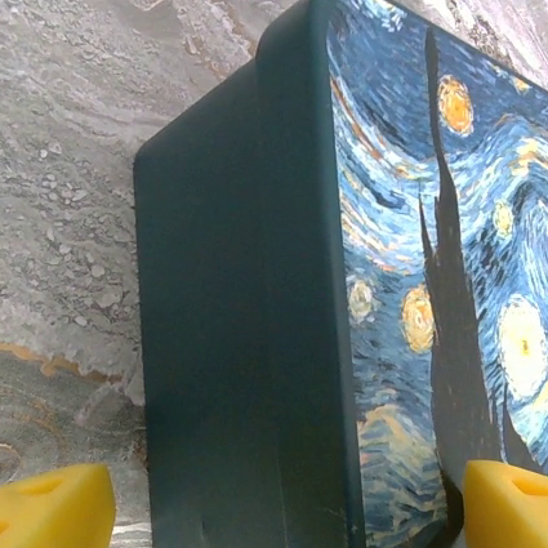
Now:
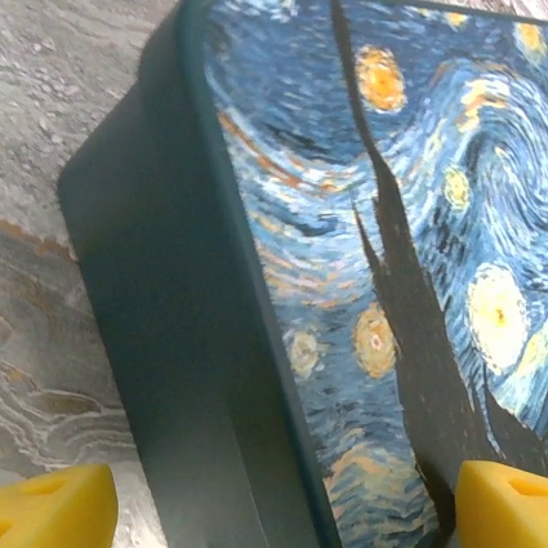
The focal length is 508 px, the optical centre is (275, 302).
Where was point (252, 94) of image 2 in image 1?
moved
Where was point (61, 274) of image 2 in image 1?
[70, 391]
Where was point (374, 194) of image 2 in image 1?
moved
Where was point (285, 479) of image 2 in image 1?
moved
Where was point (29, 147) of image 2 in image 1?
[36, 262]
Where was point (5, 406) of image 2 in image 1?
hidden
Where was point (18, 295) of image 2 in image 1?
[27, 421]
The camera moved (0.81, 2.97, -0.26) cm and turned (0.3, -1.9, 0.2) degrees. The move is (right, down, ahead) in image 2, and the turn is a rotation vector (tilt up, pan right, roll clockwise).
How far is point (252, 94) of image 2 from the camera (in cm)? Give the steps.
Match in image 1: it moved, so can't triangulate
Depth ≈ 7.4 cm
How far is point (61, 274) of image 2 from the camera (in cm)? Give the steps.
Match in image 1: (70, 391)
Lens distortion: small
With the camera's turn undone = (70, 391) rotated by (-0.3, 1.9, -0.2) degrees = (89, 393)
Shift in y = 393 − 274 = 119 px
Pixels from centre = 393 − 302 = 91 px
Depth = (focal length × move down − pixels from centre × move ahead) / shift = (508 × 2.97 − 91 × (-0.26)) / 119 = (1508.76 − (-23.66)) / 119 = 1532.42 / 119 = 12.9 cm
